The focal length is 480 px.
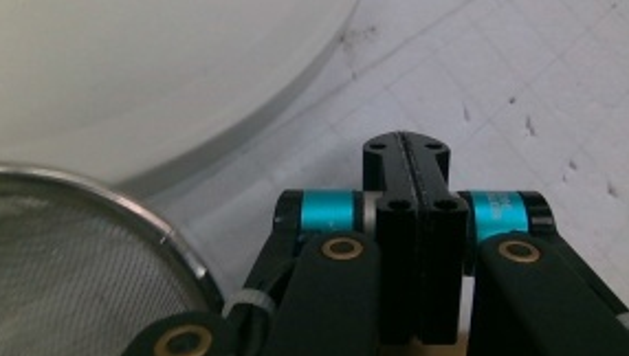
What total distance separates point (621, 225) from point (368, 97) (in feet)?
0.267

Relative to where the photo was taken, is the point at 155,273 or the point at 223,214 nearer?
the point at 155,273

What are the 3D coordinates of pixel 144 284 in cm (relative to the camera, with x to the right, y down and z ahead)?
(-2.8, 1.8, 8.3)

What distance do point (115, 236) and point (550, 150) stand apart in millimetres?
112

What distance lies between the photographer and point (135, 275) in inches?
3.29

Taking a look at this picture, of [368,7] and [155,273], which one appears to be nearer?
[155,273]

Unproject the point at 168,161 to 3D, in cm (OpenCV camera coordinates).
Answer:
(-2.9, -0.3, 9.7)

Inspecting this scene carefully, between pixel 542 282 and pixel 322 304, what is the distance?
0.092ft

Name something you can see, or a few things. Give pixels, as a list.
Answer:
- mesh bowl [12, 275]

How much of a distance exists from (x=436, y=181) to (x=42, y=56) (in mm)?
77

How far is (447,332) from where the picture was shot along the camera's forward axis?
0.265ft

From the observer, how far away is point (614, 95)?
0.472ft

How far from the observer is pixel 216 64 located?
10.1 cm

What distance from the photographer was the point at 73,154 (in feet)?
0.295

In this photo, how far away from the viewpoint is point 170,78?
0.322ft

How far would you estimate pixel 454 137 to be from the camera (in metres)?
0.123

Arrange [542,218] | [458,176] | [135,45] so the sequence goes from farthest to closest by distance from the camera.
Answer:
[458,176] > [135,45] > [542,218]

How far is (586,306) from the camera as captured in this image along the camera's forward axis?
55 mm
